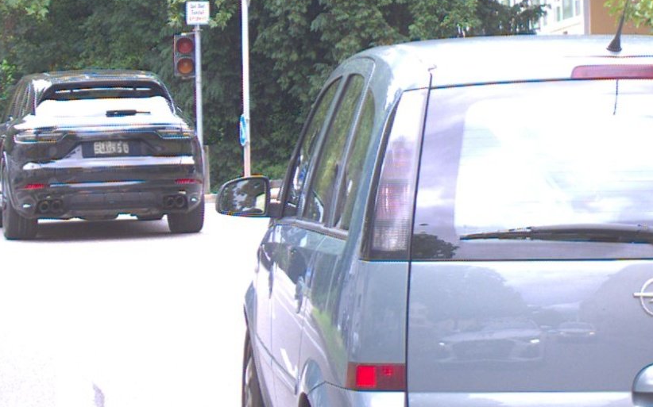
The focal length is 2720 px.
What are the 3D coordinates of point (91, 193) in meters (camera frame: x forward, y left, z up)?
(25.81, 2.23, 0.10)

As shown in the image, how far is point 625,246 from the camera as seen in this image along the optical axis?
22.5 ft

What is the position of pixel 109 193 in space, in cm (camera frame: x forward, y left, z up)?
(2572, 205, 10)

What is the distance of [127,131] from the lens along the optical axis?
1014 inches

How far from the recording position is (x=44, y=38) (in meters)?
54.1

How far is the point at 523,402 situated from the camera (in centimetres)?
626

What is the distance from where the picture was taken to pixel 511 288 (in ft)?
20.9

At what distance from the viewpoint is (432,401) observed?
20.6 feet

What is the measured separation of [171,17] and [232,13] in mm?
2863

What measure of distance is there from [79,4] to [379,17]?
8858mm

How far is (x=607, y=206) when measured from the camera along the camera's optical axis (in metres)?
6.71

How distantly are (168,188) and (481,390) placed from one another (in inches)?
771

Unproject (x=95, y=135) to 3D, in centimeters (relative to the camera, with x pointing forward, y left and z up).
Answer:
(2578, 219, 64)

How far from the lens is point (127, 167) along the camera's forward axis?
25.8 m

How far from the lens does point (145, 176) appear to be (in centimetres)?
2581

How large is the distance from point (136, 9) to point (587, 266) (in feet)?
155
